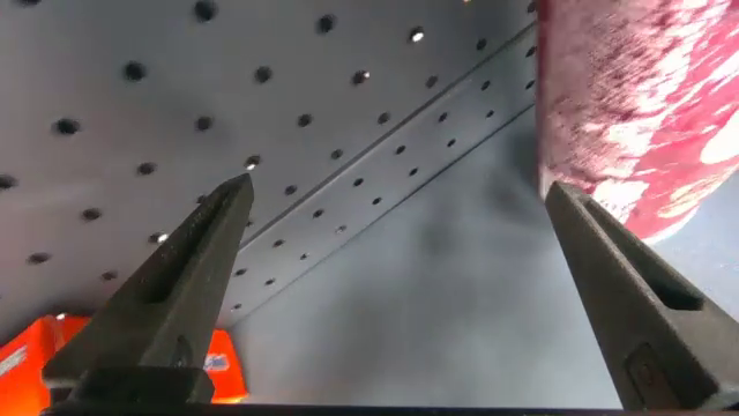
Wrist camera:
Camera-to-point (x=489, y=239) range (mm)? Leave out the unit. 189
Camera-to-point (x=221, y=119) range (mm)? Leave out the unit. 126
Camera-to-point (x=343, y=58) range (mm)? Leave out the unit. 132
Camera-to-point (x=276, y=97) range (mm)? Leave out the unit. 130
